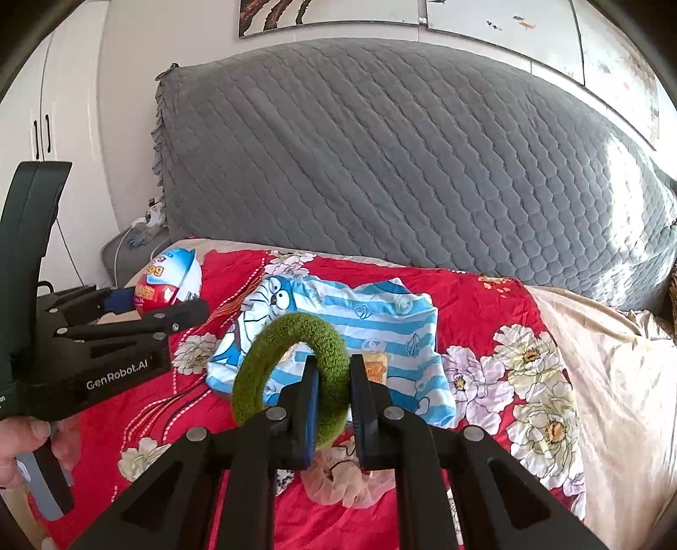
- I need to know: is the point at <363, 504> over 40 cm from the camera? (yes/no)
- no
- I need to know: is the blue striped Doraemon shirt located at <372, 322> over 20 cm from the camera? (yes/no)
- yes
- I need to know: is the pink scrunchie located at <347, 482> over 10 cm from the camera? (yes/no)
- yes
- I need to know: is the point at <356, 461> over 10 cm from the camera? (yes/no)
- yes
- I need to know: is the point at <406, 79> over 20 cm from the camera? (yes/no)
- yes
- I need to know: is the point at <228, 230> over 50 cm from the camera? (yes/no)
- yes
